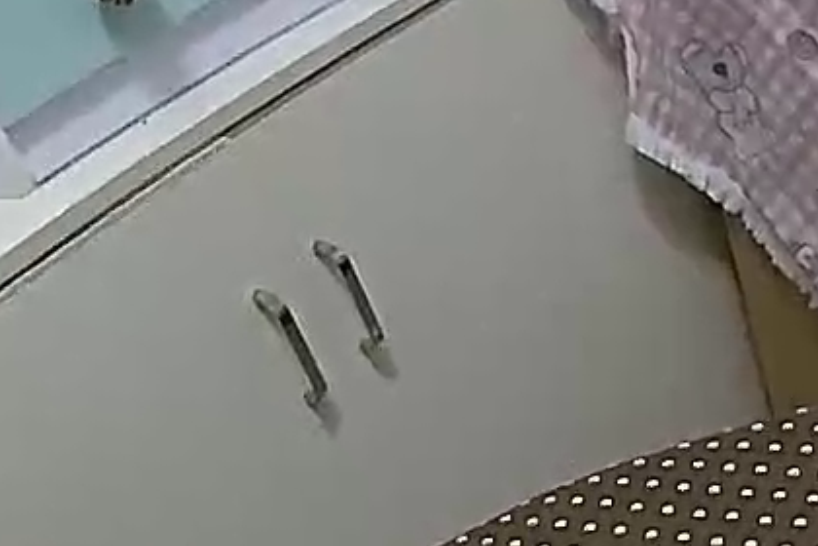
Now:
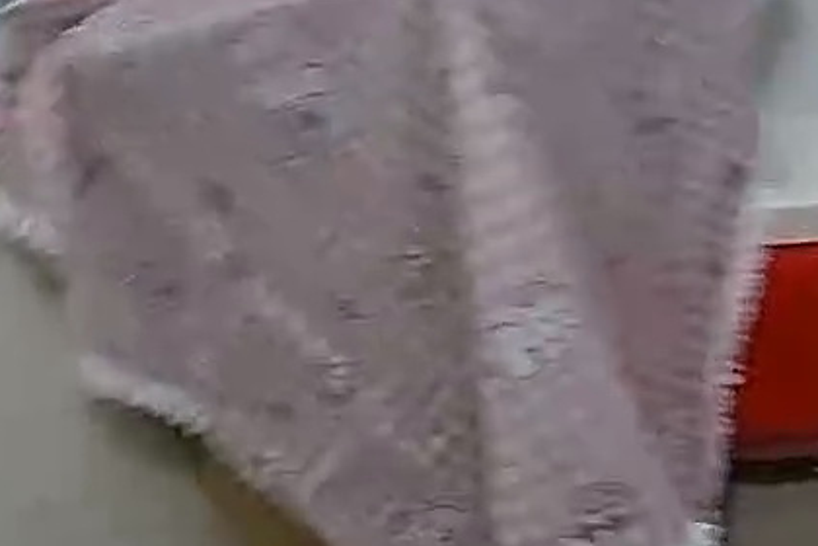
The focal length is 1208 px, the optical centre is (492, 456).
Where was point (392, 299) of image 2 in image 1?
out of view
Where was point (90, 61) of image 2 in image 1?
out of view
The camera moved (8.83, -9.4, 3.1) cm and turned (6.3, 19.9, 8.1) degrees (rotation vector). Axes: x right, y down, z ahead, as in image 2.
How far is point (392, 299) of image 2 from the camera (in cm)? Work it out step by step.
Same point in image 1: out of view, so can't triangulate
Depth ≈ 100.1 cm
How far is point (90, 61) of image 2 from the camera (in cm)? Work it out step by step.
Same point in image 1: out of view, so can't triangulate
Depth ≈ 97.5 cm
